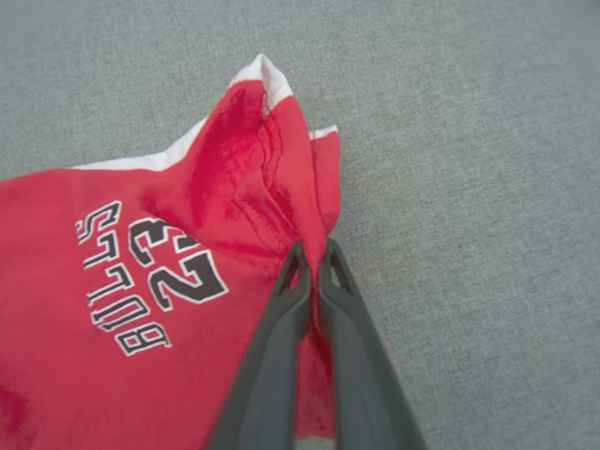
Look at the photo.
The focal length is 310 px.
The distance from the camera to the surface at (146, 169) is 0.16 meters.
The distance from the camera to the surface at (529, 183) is 0.16 meters.
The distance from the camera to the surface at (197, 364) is 0.13 meters.
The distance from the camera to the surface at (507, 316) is 0.14 meters.
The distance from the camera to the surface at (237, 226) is 0.13 meters.
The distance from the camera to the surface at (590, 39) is 0.17 meters.
